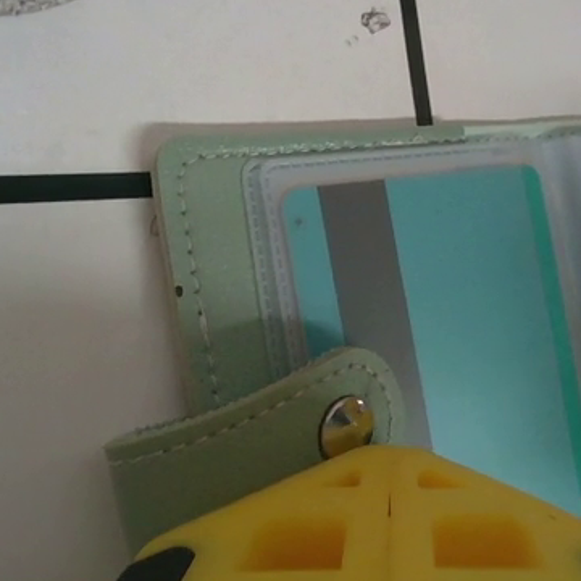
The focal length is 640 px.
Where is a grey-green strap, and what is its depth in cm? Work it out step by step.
Position in the image: (181, 468)
Edges: (117, 499), (394, 380)
Apparent size = √((394 − 117)² + (499 − 380)²) = 301 px
Actual size ≈ 4.1 cm
Distance = focal length × actual size ÷ apparent size = 640 × 4.1 ÷ 301 = 8.7 cm
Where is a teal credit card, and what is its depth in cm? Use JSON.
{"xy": [425, 270], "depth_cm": 11.1}
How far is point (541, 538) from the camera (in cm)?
6.6
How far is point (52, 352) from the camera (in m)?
0.087
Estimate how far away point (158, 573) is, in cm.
6.0
